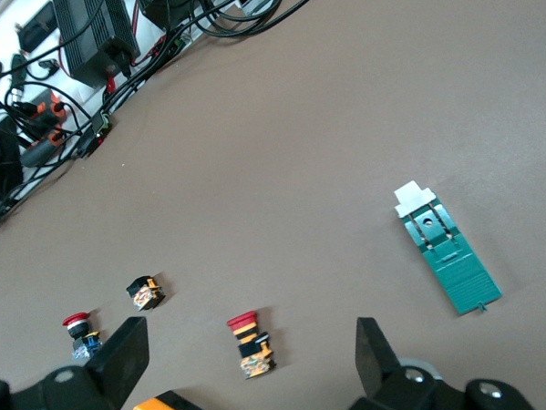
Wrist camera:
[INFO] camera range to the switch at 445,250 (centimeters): 34.2
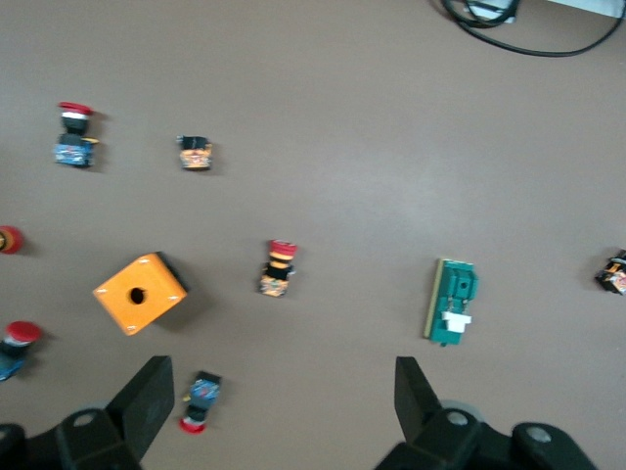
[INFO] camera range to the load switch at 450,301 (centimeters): 53.1
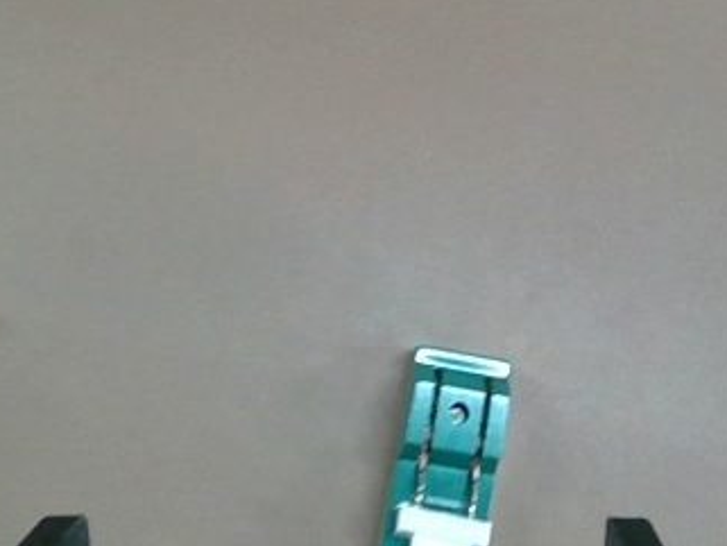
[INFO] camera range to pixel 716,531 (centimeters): 39.8
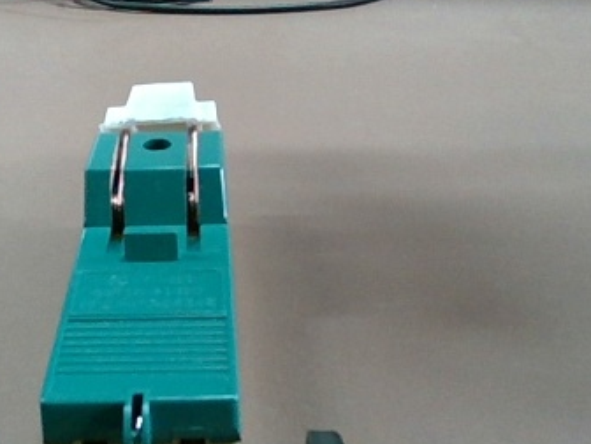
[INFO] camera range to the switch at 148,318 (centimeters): 16.2
